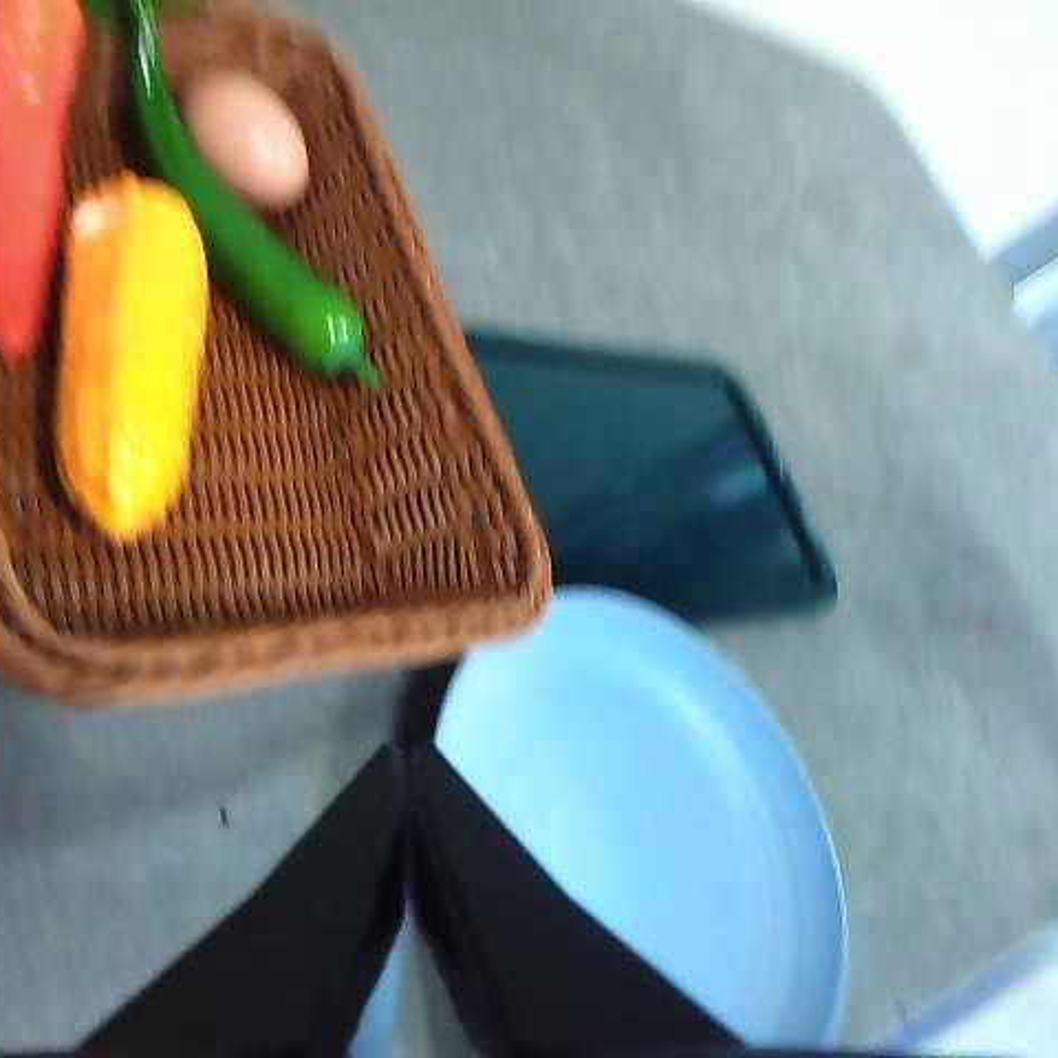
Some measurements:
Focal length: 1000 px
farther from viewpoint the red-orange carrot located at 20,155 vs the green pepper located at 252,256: The green pepper
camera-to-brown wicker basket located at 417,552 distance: 372 millimetres
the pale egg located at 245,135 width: 40 millimetres
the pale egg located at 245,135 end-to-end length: 65 millimetres
